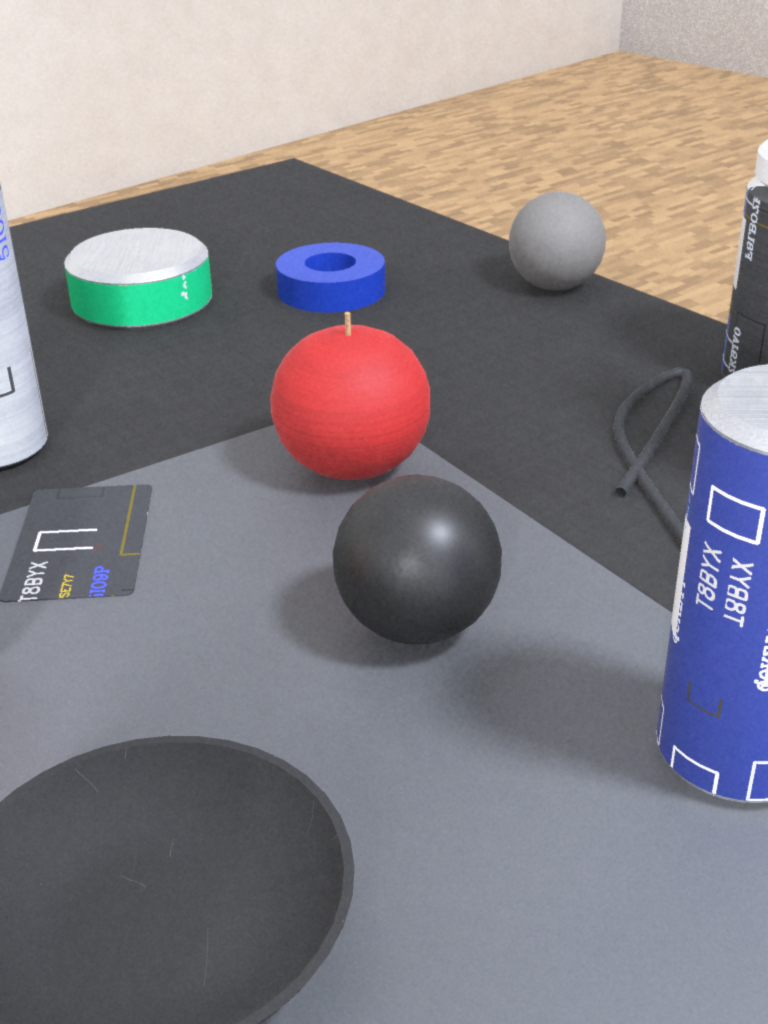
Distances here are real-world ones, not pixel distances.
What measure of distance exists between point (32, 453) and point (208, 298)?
7.66 inches

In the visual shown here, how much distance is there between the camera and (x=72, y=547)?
527 millimetres

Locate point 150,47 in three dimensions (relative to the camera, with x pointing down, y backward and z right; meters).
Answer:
(-1.087, -2.889, -0.547)

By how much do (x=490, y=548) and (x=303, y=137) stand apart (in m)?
3.06

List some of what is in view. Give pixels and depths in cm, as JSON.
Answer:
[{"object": "bowl", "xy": [167, 885], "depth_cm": 36.8}]

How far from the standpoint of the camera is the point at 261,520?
544 millimetres

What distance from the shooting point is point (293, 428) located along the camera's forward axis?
21.31 inches

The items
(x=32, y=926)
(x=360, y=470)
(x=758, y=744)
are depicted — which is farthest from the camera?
(x=360, y=470)

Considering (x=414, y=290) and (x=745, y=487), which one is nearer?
(x=745, y=487)

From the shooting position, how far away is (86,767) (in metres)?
0.38

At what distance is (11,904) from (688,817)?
20.8 cm

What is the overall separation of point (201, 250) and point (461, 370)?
183mm

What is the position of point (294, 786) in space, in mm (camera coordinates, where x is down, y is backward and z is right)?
(84, -376, -27)

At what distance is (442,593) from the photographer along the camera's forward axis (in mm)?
432

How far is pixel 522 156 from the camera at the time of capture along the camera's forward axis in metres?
3.14

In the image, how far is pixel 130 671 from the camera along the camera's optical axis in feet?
1.50

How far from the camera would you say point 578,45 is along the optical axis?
397.1cm

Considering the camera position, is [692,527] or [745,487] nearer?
[745,487]
